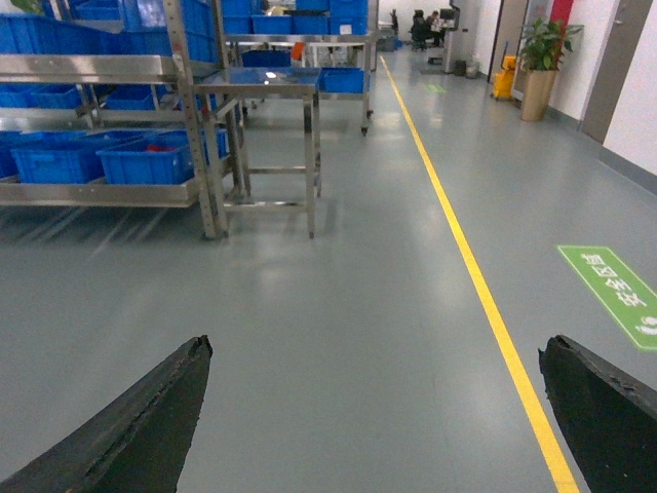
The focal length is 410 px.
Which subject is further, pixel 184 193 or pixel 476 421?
pixel 184 193

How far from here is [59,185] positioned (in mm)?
1905

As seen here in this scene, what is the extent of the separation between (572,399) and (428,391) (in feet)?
4.374

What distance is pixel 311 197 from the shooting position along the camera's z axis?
210.3cm

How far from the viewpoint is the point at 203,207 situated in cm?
208.9

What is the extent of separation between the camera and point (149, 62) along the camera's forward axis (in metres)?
1.615

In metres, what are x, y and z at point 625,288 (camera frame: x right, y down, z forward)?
(1.299, 0.147, 1.837)

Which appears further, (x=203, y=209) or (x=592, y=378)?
(x=203, y=209)

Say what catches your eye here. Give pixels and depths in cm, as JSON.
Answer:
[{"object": "green floor sign", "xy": [615, 292], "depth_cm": 181.3}]

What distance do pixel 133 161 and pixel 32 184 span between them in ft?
1.633

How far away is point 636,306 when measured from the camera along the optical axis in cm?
172.5

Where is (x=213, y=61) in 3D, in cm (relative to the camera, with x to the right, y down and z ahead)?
(-69.1, -110.1, 233.1)

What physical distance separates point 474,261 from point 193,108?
4.902 feet

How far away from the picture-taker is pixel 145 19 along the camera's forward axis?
199.3 cm

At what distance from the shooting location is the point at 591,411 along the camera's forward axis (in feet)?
0.272

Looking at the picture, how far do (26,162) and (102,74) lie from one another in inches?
25.92

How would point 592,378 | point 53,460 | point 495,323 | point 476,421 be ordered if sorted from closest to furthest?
point 53,460, point 592,378, point 476,421, point 495,323

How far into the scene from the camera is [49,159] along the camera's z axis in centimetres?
191.5
